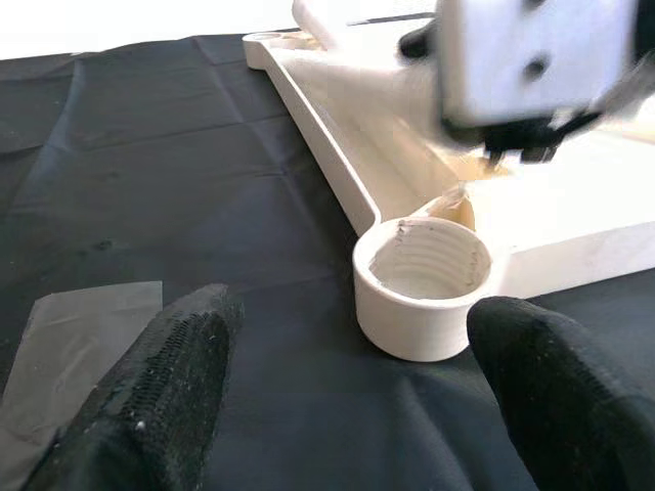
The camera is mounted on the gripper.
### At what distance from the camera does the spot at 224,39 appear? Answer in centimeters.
About 66.9 centimeters from the camera.

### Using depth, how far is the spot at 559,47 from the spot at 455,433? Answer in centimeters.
That's roughly 12.4 centimeters.

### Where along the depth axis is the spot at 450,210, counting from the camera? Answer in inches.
About 7.5 inches from the camera.

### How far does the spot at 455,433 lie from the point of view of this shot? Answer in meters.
Looks like 0.147 meters.

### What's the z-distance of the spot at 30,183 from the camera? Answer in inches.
The depth is 12.3 inches.

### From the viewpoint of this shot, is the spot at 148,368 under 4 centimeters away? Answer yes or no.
No

